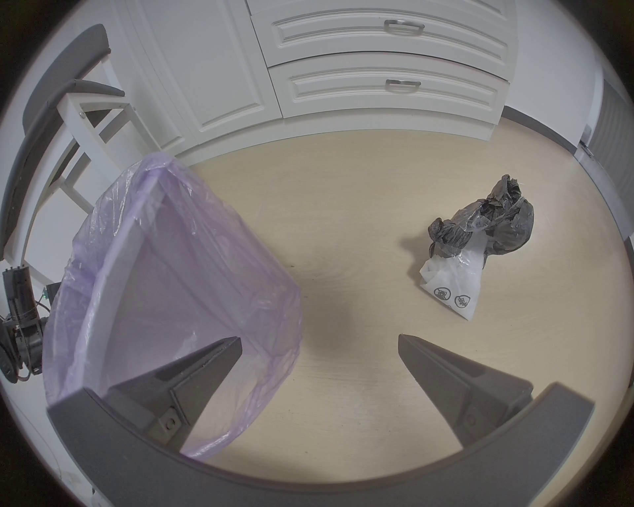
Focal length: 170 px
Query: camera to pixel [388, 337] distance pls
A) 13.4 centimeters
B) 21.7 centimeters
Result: B
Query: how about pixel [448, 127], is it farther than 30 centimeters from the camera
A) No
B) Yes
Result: B
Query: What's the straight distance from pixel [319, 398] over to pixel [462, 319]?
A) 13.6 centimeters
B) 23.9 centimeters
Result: B
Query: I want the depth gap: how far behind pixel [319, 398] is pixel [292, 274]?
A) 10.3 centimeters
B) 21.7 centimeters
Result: A
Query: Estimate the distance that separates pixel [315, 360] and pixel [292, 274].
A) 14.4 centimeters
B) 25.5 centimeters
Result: A
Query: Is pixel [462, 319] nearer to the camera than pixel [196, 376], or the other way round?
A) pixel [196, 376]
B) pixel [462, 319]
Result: A
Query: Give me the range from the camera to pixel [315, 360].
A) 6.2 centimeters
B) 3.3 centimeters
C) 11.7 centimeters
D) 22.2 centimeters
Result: D
